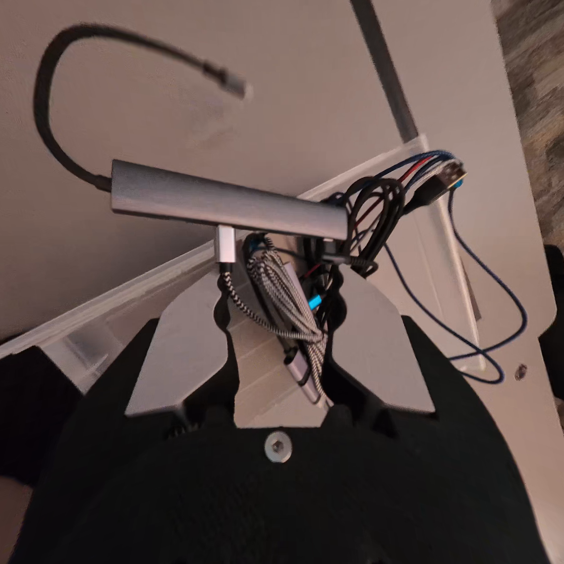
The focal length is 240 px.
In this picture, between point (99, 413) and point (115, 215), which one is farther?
point (115, 215)

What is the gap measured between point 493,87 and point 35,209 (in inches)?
19.96

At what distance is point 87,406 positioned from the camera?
0.062m

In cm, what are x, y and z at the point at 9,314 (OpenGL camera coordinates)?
(-22.0, -2.6, -19.1)

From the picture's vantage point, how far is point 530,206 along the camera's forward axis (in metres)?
0.352

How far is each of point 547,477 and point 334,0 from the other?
1008 mm

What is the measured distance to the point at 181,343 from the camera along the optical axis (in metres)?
0.080

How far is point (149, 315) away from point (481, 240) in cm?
43.0

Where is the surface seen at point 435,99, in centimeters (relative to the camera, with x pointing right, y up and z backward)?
(17.8, 21.2, -27.5)

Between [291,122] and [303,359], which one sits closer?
[303,359]

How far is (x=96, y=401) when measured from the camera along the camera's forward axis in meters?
0.063

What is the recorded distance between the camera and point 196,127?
20.9 cm

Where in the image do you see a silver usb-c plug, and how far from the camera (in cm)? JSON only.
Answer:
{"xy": [226, 247], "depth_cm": 11.7}

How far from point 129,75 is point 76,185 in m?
0.098

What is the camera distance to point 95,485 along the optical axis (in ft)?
0.156

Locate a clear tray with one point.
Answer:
(122,293)

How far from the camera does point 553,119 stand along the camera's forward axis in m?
1.333

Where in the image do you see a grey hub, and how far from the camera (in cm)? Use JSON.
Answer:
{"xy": [228, 201], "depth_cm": 11.4}

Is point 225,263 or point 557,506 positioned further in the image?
point 557,506

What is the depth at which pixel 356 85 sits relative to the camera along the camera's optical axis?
24.5 cm
